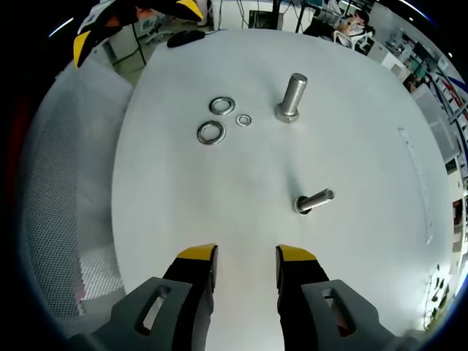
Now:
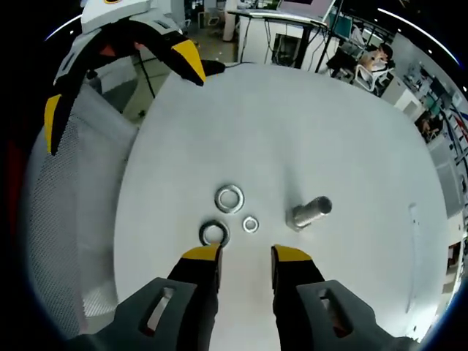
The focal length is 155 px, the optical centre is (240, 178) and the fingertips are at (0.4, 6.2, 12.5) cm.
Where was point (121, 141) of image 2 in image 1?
[118, 96]
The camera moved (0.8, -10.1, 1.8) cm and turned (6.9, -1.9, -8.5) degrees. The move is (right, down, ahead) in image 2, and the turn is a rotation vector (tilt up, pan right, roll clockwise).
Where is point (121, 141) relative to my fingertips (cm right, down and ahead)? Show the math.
In image 1: (118, 96)
Lens distortion: too large to triangulate
Depth by eye ~ 21.0 cm
Right of the camera ~ -21.4 cm
Down from the camera ~ -6.7 cm
Offset = (right, down, depth) - fingertips = (-21.4, -6.7, 21.0) - (0.4, 6.2, 12.5) = (-21.8, -12.9, 8.5) cm
Between the fingers? no
